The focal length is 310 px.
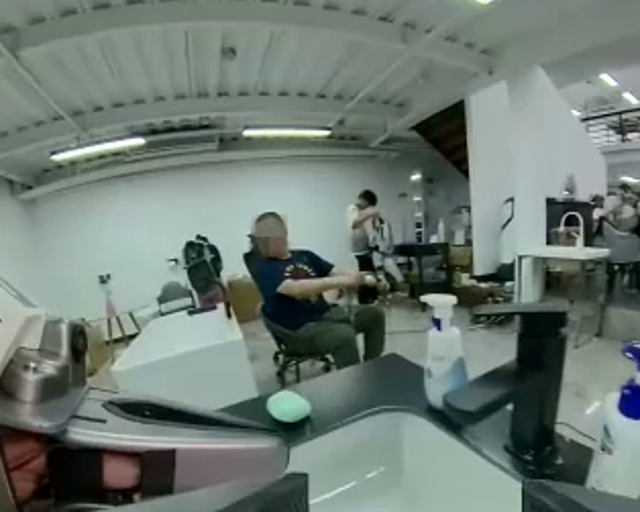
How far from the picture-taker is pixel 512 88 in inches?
103.98

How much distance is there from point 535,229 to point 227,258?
14.907 ft

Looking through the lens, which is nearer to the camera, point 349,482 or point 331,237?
point 349,482

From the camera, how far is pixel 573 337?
6.523ft

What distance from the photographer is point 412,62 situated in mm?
3210

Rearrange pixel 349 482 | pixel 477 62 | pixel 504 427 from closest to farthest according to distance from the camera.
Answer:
pixel 504 427, pixel 349 482, pixel 477 62

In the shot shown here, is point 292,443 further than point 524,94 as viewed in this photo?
No

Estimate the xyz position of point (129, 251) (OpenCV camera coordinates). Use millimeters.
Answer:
(-3040, -165, 4928)

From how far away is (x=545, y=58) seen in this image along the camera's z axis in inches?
87.83

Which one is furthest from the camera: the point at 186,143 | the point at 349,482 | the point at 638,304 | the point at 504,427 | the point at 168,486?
the point at 186,143

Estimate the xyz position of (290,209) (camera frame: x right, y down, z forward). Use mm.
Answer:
(-515, -811, 5608)

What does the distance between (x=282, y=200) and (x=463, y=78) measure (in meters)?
3.416

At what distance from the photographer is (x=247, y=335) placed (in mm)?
3913

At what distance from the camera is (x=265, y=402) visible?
1.730 feet

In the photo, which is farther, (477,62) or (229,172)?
(229,172)

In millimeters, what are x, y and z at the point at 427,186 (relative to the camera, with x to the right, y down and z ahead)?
(2037, -1431, 5938)

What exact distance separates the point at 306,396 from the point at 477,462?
320 millimetres

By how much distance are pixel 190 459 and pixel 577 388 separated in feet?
6.948

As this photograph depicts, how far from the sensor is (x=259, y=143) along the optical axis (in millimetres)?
5248

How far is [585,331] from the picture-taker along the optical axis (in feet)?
6.386

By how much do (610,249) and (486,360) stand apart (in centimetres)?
154.5

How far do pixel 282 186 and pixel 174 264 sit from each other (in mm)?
2166

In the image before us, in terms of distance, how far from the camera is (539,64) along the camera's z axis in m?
2.330
